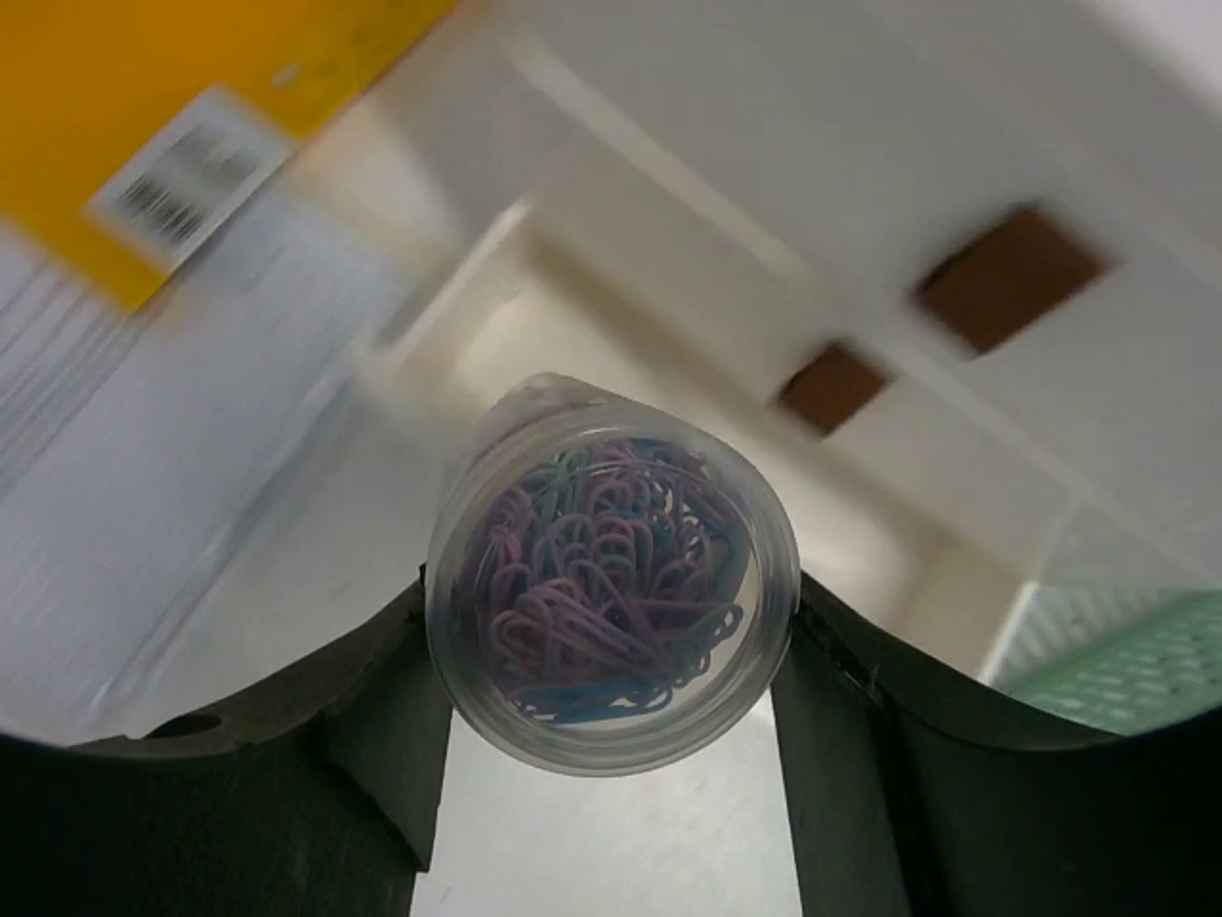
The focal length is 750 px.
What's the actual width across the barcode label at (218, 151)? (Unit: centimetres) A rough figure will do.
Close to 4 centimetres.
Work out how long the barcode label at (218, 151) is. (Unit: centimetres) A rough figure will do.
close to 7 centimetres
